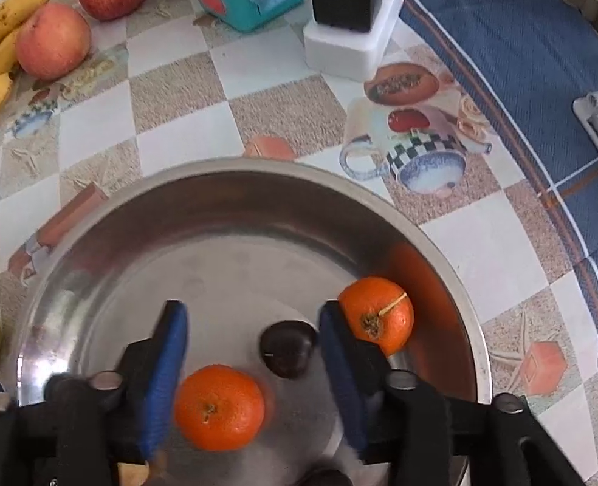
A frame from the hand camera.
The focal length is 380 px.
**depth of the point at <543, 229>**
18.4 cm.

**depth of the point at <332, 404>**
16.8 cm.

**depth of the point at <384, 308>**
14.9 cm.

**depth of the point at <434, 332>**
15.7 cm.

